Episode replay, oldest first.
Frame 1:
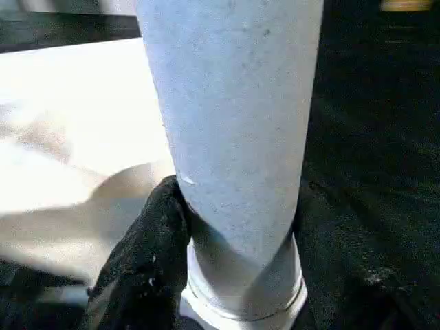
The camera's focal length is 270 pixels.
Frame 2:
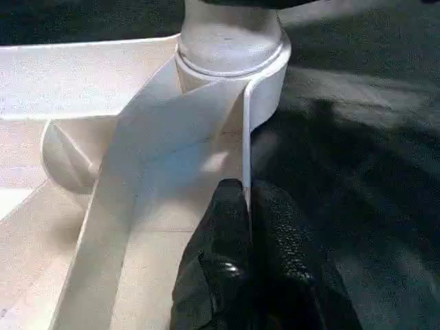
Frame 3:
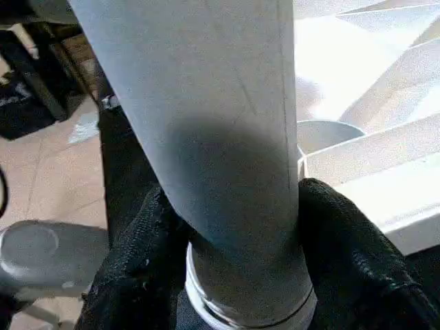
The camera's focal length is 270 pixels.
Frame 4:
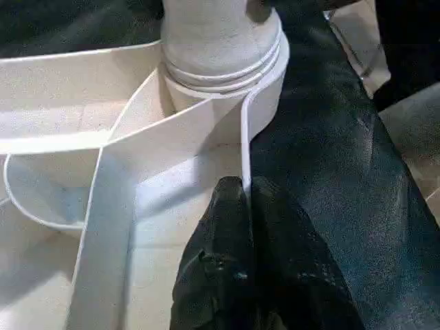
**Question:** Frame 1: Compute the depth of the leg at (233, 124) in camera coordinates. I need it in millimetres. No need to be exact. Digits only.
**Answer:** 60

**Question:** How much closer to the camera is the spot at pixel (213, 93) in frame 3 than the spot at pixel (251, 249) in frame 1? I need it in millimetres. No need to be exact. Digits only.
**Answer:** 30

